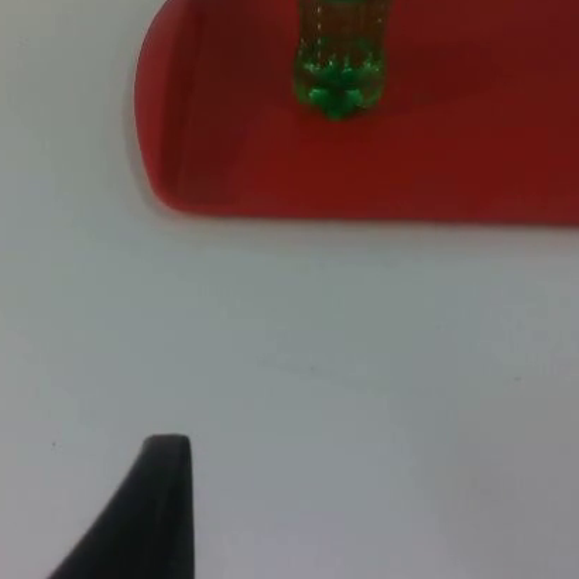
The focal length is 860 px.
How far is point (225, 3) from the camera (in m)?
0.665
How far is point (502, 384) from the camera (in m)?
0.447
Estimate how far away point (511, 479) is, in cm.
41.4
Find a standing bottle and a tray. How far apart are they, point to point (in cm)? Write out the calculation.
Standing bottle: at (341, 30), depth ~ 52.9 cm
Tray: at (462, 168), depth ~ 54.2 cm
Offset in the image plane ~ 11.4 cm
Depth offset = 54.2 - 52.9 = 1.3 cm
Straight-line distance = sqrt(offset in the image plane**2 + depth offset**2) = sqrt(11.4**2 + 1.3**2) = 11.5 cm
